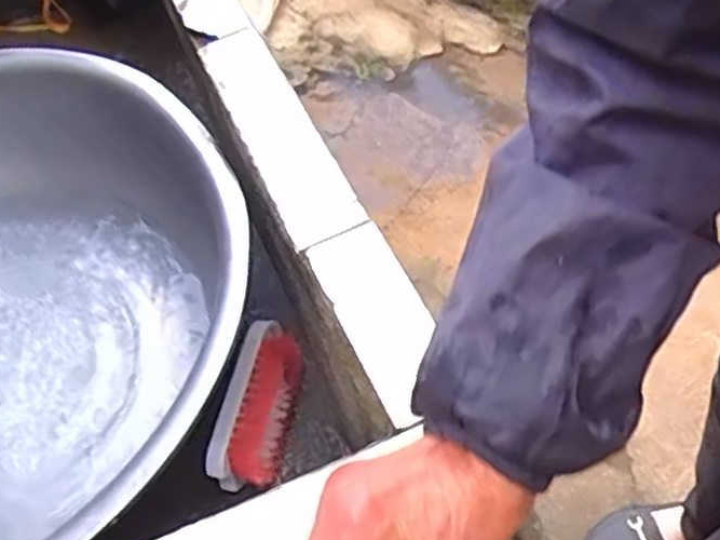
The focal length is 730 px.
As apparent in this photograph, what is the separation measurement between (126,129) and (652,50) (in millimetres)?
583

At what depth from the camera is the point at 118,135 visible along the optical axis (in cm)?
74.9

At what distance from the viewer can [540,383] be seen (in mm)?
305

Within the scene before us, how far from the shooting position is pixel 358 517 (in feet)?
0.99

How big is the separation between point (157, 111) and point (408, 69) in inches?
38.51

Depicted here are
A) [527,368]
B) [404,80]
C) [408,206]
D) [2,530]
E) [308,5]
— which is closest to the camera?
[527,368]

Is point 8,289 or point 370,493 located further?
point 8,289

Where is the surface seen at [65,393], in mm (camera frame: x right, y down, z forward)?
(-258, 108, 643)

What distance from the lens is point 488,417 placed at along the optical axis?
30.7cm

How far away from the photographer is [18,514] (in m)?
0.58

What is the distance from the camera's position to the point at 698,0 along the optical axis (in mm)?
261

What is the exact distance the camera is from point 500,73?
1570 mm

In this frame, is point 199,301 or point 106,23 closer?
point 199,301

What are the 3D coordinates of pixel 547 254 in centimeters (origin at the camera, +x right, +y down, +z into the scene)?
(8.0, -0.7, 31.4)

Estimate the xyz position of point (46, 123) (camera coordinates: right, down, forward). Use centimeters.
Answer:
(-30.7, -14.4, 72.2)

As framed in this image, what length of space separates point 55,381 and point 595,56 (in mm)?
537

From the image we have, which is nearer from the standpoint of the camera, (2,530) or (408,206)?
(2,530)

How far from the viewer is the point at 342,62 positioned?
5.392 feet

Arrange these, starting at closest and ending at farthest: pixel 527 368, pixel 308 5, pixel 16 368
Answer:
pixel 527 368
pixel 16 368
pixel 308 5

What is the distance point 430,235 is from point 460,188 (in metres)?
0.12

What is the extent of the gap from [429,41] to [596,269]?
57.61 inches

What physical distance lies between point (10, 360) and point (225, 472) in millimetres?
243

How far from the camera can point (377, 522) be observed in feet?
0.99
